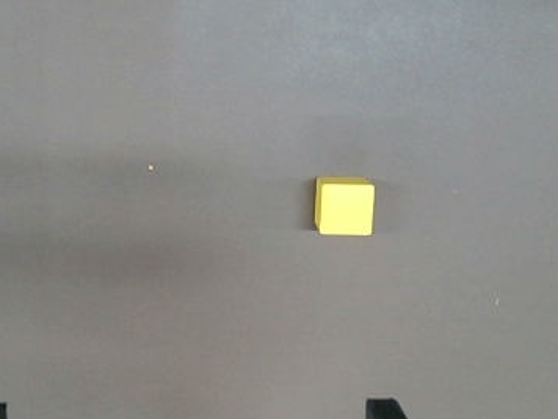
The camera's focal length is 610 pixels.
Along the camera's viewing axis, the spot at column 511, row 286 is 65.9 cm out.
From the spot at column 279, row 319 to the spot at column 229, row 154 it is 18.5 cm.
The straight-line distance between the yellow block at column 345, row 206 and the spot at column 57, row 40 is 32.8 cm.
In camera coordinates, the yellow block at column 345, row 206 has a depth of 58.3 cm.
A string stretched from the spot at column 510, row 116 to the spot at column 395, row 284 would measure 20.5 cm.
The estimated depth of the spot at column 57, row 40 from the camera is 58.2 cm.
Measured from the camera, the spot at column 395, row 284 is 65.3 cm away.
